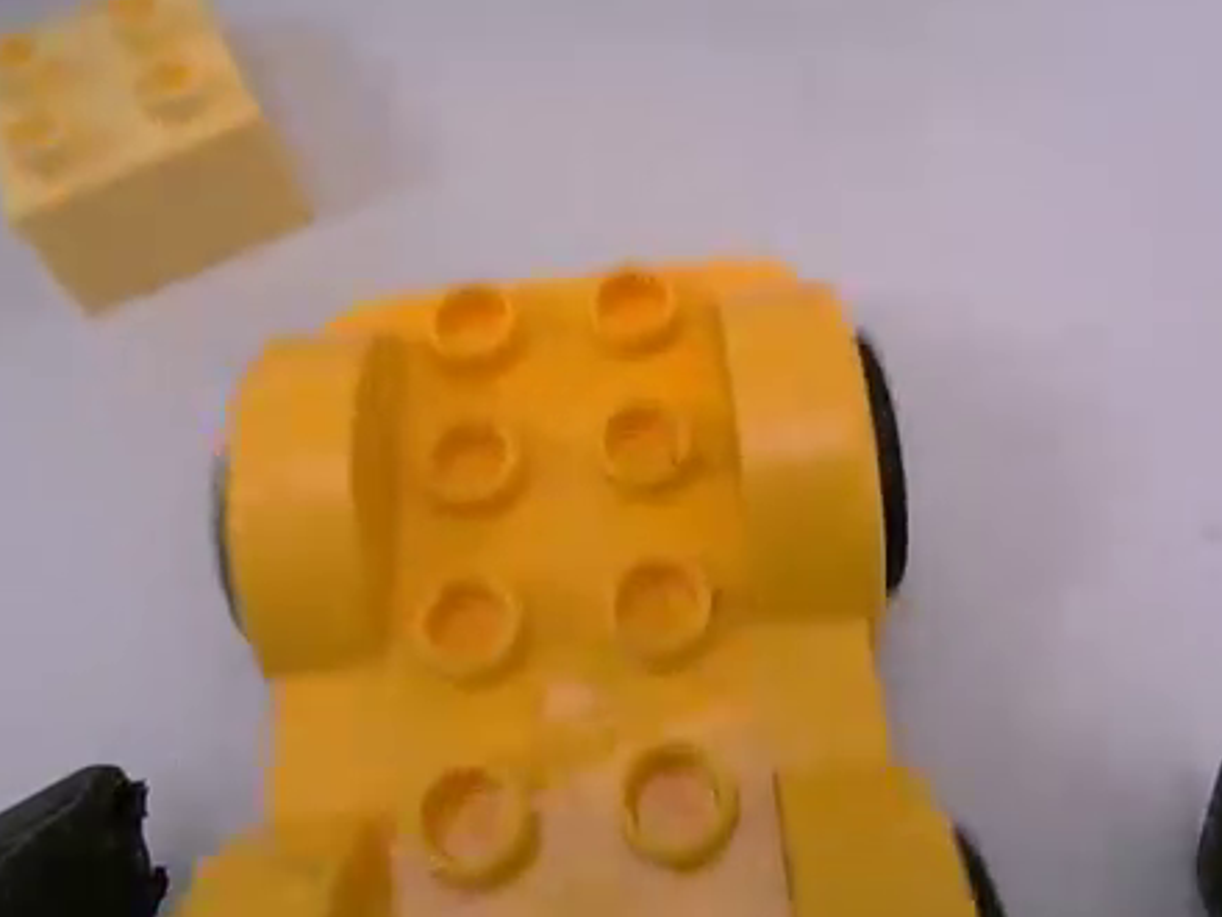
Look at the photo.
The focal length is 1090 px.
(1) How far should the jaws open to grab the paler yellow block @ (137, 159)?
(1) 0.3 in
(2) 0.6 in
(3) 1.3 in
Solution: 3
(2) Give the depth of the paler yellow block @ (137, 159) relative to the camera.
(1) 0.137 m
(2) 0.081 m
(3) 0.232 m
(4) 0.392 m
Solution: 1
